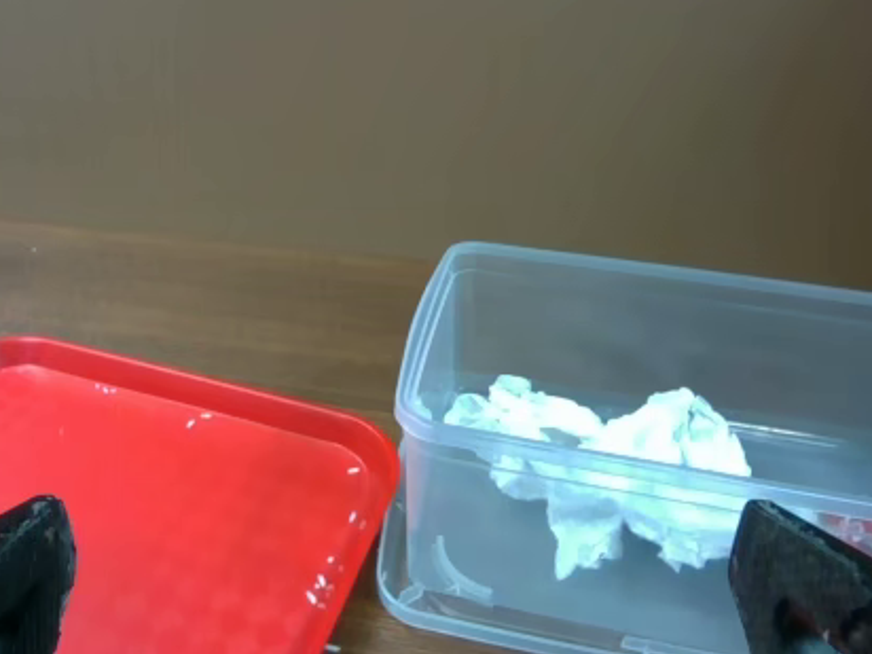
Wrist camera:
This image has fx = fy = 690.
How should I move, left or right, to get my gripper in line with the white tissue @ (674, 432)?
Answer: right
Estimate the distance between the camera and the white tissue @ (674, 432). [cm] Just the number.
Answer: 35.4
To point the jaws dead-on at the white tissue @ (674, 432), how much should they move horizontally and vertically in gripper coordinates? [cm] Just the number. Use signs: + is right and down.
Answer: 13.9, 14.8
